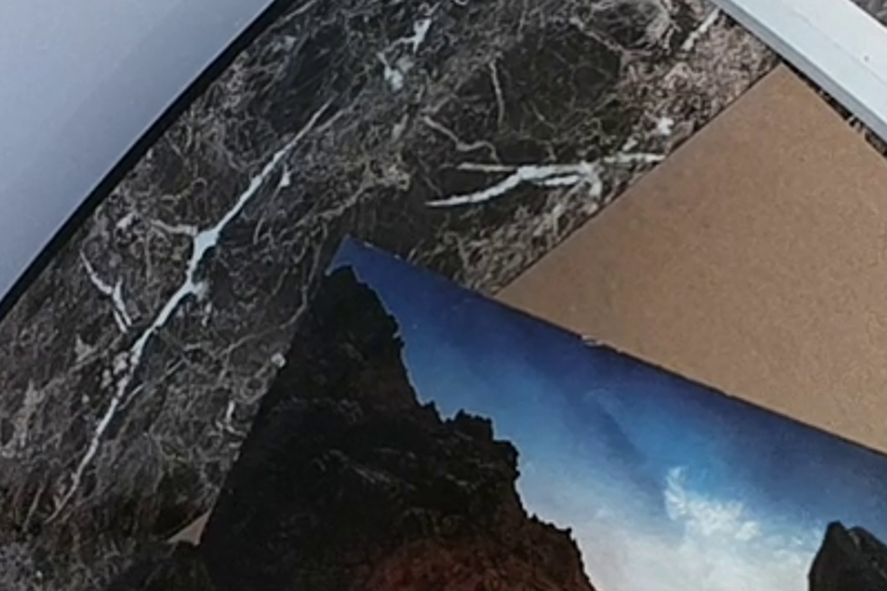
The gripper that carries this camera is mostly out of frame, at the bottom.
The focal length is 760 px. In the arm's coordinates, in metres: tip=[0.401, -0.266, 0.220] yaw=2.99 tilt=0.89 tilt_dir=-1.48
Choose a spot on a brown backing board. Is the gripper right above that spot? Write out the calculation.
Brown backing board: at (772, 265)
Spot straight below the gripper: (659, 538)
Error right in the picture: about 0.053 m
Error up in the picture: about 0.103 m
Picture right, in the arm's axes = (cos(yaw), sin(yaw)) = (cos(2.99), sin(2.99)) = (-0.989, 0.151)
Picture up, in the arm's axes = (-sin(yaw), cos(yaw)) = (-0.151, -0.989)
Move = error right * picture right + error up * picture up = 0.053 * (-0.989, 0.151) + 0.103 * (-0.151, -0.989) = (-0.068, -0.094) m
New position = tip + move = (0.401, -0.266) + (-0.068, -0.094) = (0.333, -0.360) m
Distance to move = sqrt((-0.068)^2 + (-0.094)^2) = 0.116 m
Lined up (within 0.02 m)? 0.116 >= 0.02, so no
